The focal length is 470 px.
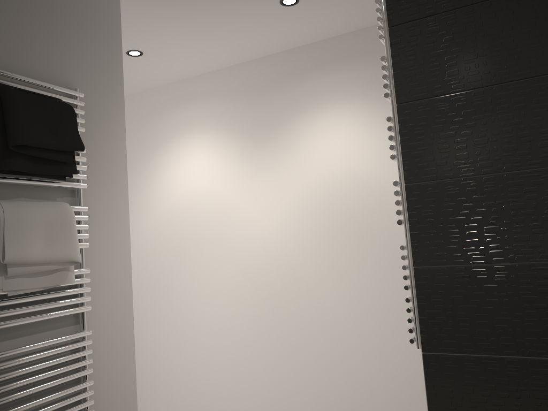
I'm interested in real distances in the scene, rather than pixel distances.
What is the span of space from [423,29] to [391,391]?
2.08m

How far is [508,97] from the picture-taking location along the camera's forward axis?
58.4 inches

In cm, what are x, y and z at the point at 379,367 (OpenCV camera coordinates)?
(63, 105, 281)

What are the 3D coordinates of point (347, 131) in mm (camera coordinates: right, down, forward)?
(464, -366, 2989)

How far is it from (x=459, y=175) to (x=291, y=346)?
194cm

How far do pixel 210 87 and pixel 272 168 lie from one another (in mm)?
823

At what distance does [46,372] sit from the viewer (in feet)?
5.25

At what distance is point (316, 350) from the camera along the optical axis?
3004mm

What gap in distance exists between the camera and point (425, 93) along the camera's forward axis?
5.27 feet

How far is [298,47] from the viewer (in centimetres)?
319

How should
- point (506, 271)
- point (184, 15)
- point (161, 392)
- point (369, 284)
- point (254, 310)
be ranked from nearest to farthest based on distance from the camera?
1. point (506, 271)
2. point (184, 15)
3. point (369, 284)
4. point (254, 310)
5. point (161, 392)

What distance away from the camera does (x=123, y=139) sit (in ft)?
6.85

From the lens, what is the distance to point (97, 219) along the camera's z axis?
1911 millimetres

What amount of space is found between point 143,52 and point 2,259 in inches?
77.7

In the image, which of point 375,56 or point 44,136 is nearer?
point 44,136

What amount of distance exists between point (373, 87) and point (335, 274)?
119 cm

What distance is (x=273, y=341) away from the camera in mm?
3153

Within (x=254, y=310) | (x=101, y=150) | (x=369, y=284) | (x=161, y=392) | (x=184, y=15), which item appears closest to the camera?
(x=101, y=150)

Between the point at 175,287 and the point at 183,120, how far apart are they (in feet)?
4.14

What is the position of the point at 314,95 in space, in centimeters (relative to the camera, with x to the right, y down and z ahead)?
(27, -62, 311)

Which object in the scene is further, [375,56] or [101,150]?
[375,56]

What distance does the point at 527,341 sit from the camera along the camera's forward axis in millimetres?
1421

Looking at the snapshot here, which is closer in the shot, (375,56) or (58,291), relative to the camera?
(58,291)
